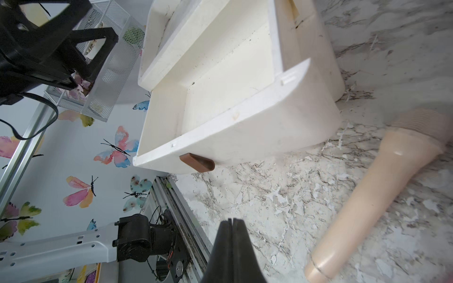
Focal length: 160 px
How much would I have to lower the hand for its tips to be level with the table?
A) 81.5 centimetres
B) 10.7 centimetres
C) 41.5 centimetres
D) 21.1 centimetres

D

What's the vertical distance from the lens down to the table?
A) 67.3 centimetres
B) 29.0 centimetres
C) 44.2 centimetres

B

